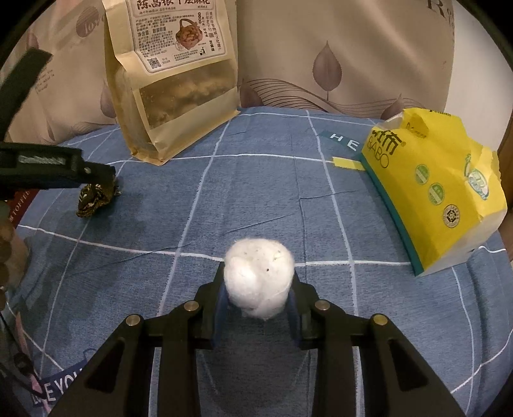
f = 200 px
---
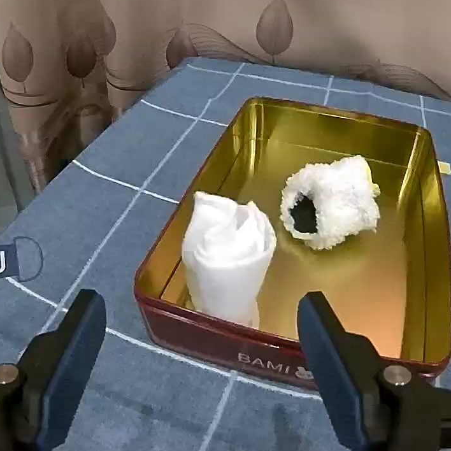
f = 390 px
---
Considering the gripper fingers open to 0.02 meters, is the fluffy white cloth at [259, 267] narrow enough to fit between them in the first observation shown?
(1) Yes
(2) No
2
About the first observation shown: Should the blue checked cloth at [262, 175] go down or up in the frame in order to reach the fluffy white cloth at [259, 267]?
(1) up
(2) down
2
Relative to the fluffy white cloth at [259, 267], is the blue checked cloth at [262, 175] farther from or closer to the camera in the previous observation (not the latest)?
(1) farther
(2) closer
1
